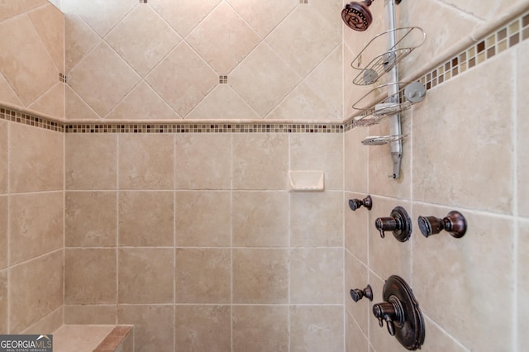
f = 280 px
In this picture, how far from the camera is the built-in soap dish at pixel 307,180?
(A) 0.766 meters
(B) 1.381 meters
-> B
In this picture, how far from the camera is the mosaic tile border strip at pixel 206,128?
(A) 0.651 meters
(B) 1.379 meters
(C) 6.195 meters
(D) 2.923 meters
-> B
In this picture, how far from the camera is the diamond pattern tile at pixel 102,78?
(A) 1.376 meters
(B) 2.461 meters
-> A
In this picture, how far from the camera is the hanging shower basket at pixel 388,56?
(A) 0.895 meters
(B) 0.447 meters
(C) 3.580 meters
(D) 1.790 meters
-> A
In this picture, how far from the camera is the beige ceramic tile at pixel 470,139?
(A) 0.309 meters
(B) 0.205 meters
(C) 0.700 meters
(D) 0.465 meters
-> C
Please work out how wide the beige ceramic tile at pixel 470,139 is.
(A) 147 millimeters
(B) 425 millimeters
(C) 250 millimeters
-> C
